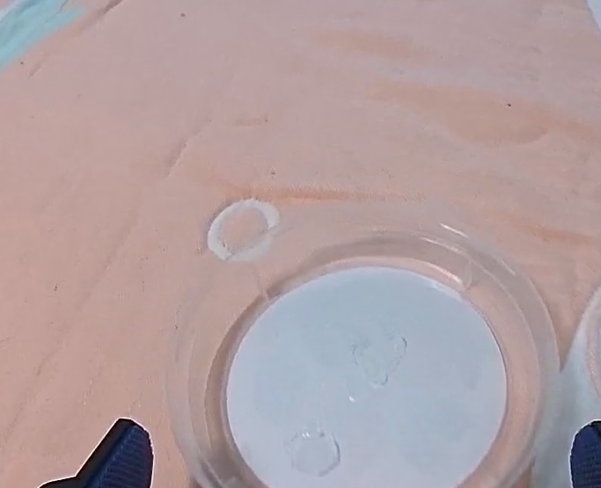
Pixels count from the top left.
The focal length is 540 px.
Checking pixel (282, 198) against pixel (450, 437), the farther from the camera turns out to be pixel (282, 198).
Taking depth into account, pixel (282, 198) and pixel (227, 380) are 7.0 cm apart.
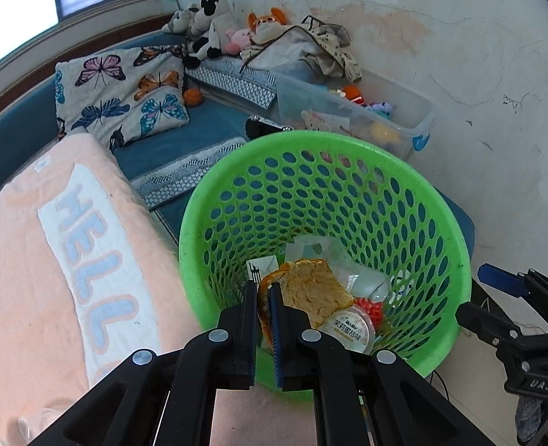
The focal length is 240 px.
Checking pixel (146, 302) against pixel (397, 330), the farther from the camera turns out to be pixel (397, 330).
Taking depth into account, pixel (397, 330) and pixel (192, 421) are 24.5 cm apart.
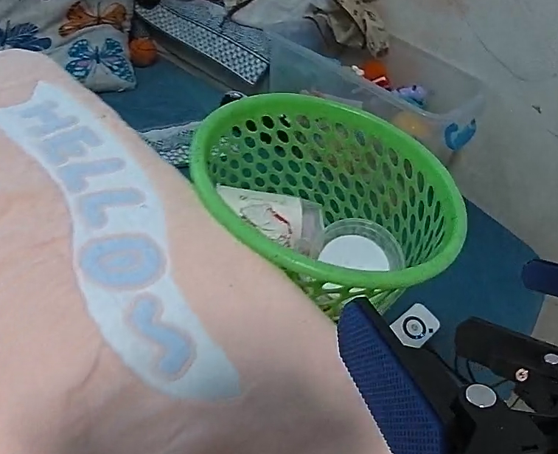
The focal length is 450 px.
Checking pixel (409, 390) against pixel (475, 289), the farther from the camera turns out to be pixel (475, 289).
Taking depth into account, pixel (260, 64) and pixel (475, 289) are 67.7 cm apart.
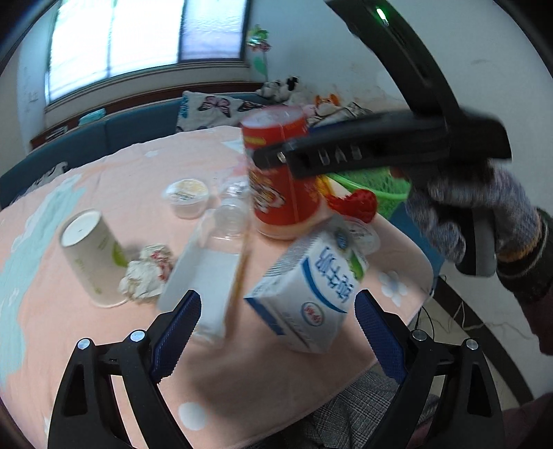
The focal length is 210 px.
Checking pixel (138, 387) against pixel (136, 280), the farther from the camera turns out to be pixel (136, 280).
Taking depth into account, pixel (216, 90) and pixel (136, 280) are 169.7 cm apart.
